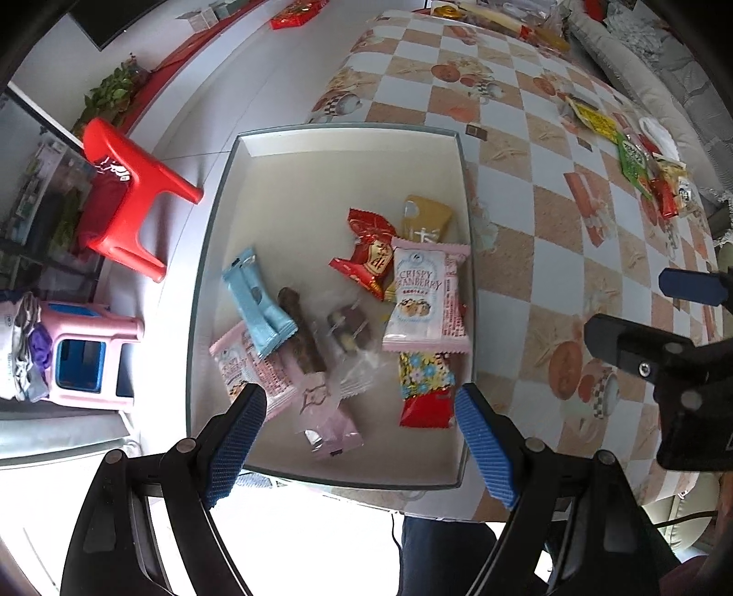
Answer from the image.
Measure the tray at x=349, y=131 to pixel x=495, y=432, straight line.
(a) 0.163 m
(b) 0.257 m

b

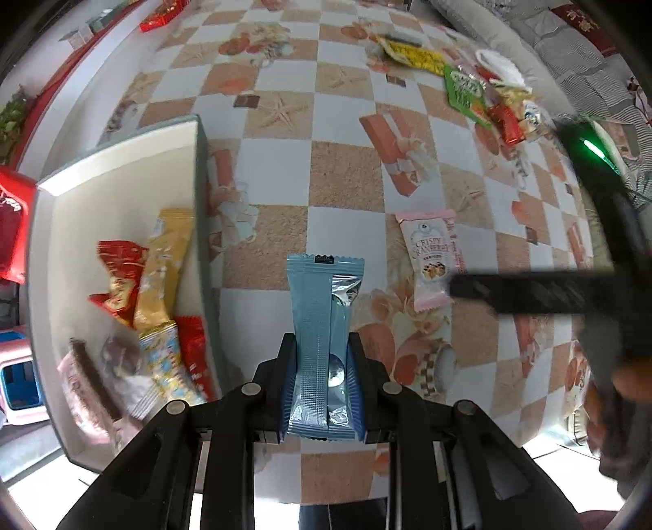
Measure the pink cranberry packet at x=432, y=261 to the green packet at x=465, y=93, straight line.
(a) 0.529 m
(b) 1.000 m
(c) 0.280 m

c

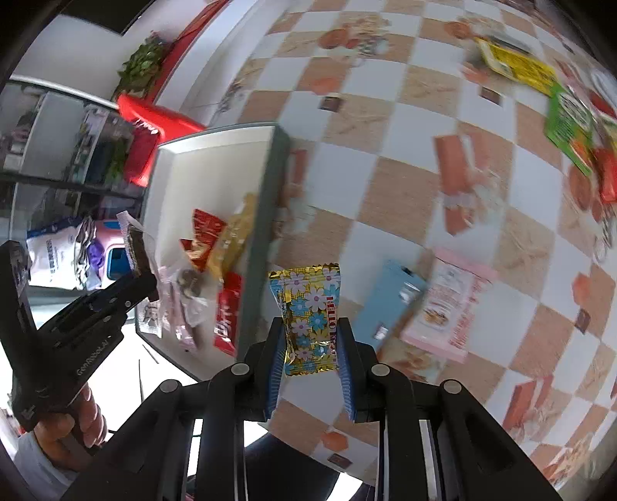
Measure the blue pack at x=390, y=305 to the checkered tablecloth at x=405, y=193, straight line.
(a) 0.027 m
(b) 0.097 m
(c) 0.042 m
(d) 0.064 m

b

